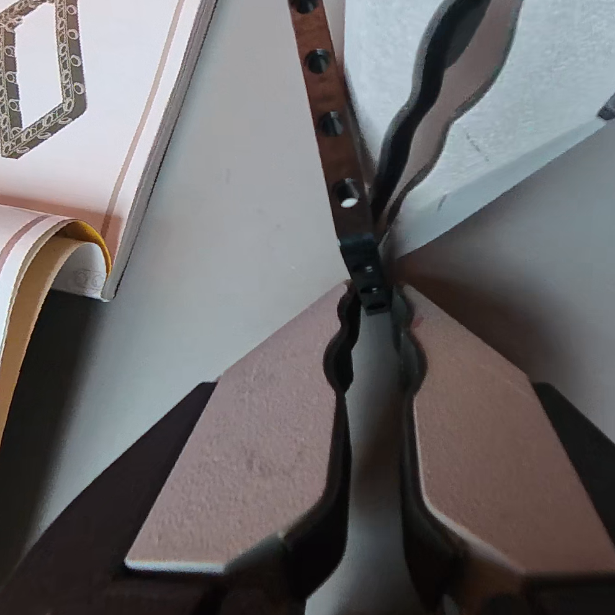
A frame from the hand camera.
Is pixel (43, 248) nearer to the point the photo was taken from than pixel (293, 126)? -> yes
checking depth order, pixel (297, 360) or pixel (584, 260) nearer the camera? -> pixel (297, 360)
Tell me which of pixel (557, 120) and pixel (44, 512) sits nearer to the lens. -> pixel (557, 120)
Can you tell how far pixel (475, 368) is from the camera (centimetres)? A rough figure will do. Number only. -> 9
